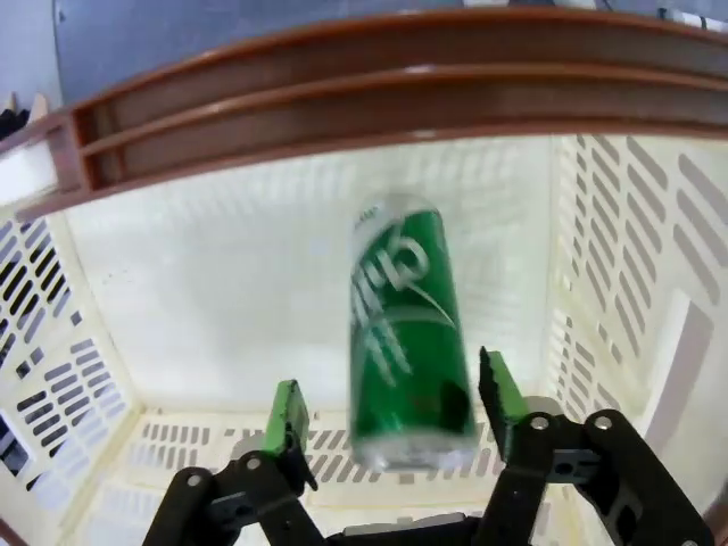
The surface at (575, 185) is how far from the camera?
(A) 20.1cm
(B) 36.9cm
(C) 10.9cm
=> A
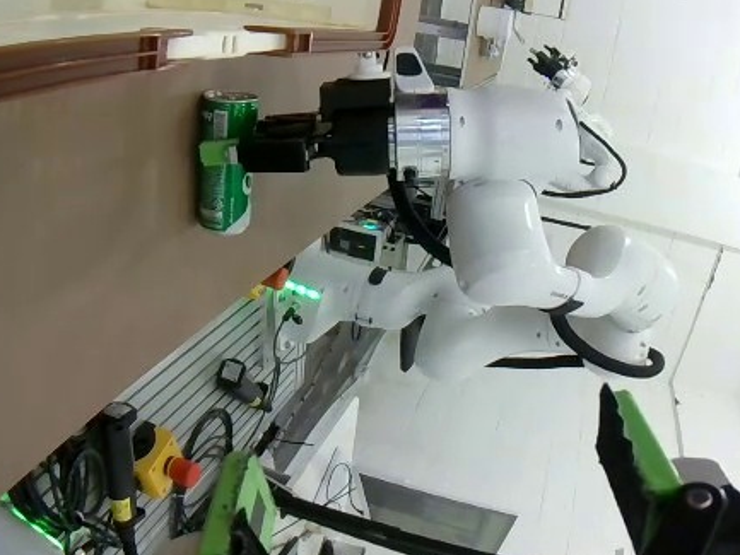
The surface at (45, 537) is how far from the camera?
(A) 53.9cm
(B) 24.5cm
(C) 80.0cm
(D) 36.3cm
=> A
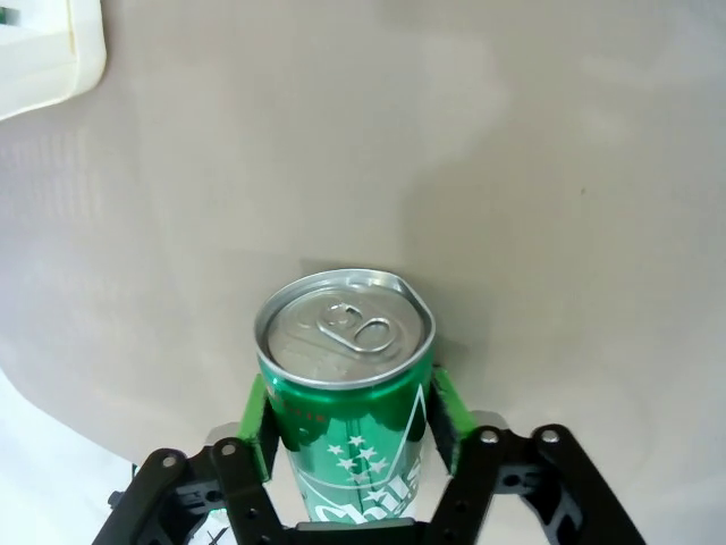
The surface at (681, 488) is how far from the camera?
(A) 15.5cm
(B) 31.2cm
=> A
